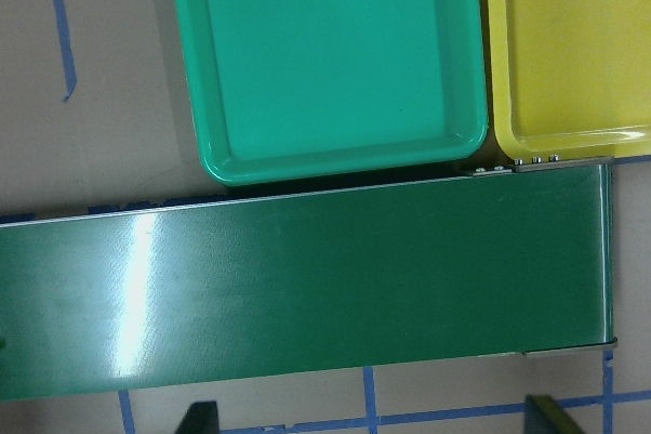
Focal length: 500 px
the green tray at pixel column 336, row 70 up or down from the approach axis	Up.
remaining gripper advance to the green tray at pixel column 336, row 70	31 cm.
